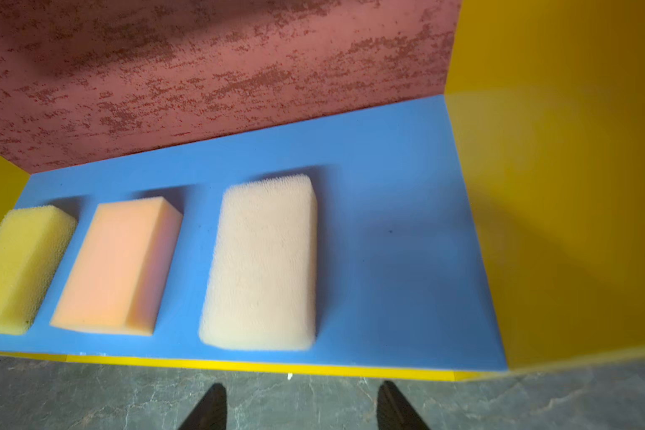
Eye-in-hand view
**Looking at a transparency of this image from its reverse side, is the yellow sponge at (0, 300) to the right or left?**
right

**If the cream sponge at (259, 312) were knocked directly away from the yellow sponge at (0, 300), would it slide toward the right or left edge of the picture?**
right

